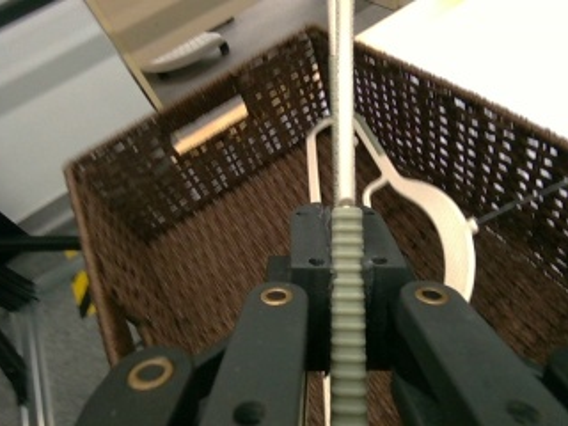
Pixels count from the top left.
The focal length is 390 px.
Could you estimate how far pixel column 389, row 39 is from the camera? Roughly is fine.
55 cm
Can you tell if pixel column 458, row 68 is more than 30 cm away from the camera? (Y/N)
Y
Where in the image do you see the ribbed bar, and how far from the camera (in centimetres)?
column 348, row 293, 8 cm
